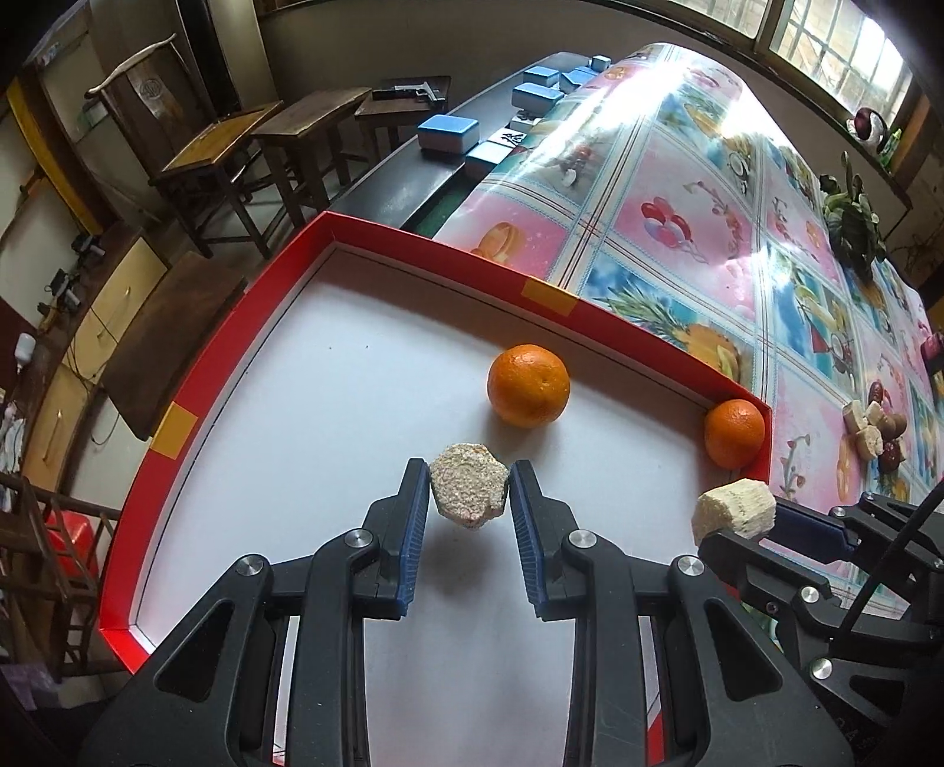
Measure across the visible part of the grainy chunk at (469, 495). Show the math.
True size ≈ 2.8 cm
Edges: (469, 443), (469, 528)
Size in the image = 528 − 443 = 85 px
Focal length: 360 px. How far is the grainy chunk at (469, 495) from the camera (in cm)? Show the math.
Depth = focal length × true size ÷ size in the image = 360 × 2.8 ÷ 85 = 11.9 cm
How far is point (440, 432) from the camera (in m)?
0.153
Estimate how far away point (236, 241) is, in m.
1.143
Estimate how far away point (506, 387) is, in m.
0.135
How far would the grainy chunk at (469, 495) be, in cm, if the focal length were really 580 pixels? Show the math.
Depth = focal length × true size ÷ size in the image = 580 × 2.8 ÷ 85 = 19.1 cm
